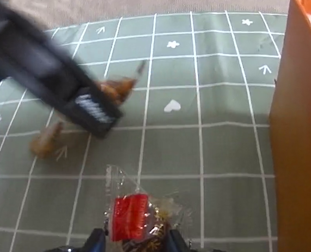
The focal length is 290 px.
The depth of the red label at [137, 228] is 13.0 centimeters.
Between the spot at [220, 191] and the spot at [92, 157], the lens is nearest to the spot at [220, 191].
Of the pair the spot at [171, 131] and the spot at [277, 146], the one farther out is the spot at [171, 131].
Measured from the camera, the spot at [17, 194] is 22.4 centimeters away.
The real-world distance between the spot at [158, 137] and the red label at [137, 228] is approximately 12.1 centimeters.
